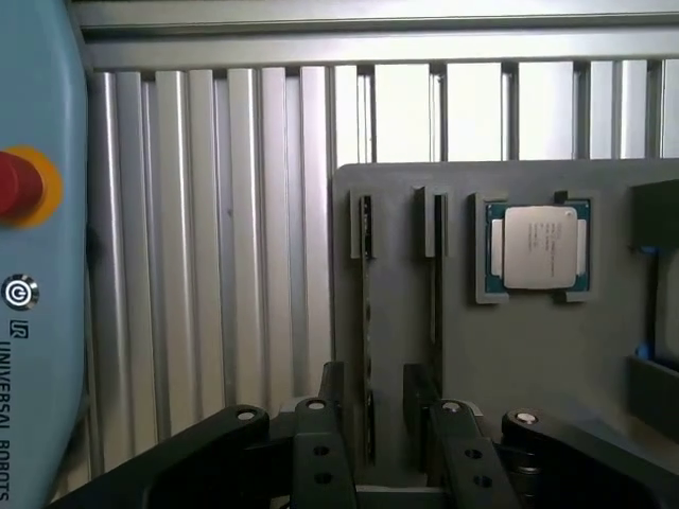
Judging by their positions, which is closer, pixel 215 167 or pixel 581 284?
pixel 581 284

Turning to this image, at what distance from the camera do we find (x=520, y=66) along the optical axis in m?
0.230

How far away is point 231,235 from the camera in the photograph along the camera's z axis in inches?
9.44

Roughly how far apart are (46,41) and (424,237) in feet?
0.651

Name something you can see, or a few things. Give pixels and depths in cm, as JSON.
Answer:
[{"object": "grey holder plate", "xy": [529, 351], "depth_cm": 22.8}, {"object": "ram", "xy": [366, 318], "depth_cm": 20.8}, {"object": "red button", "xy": [20, 186], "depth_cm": 17.7}, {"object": "processor chip", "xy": [536, 246], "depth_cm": 21.1}]

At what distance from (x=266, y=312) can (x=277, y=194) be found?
0.067m

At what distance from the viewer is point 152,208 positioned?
0.238m

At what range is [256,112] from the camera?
23.4 centimetres

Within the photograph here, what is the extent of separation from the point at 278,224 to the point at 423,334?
101 mm

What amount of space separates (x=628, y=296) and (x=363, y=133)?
6.74 inches

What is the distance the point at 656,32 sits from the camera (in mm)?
229

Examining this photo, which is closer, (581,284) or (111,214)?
(581,284)

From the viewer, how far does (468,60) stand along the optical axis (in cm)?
23.1

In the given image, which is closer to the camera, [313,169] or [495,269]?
[495,269]

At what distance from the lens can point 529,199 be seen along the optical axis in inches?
8.81

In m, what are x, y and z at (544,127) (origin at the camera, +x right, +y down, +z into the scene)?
(0.115, -0.073, 0.231)

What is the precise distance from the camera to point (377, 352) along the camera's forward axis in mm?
230

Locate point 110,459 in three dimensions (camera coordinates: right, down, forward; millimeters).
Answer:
(-133, 117, 242)
